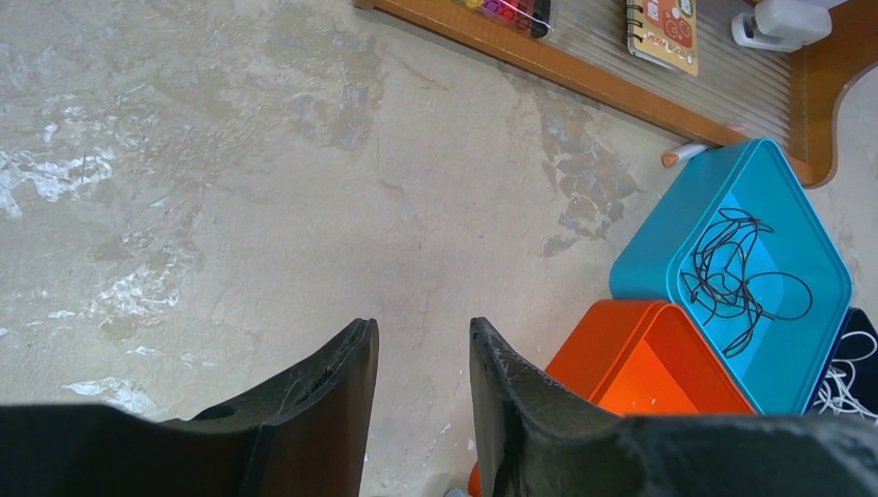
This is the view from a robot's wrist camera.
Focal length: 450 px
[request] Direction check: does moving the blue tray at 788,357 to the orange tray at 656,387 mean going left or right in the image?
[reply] Left
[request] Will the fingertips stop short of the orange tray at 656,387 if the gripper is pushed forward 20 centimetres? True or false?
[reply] False
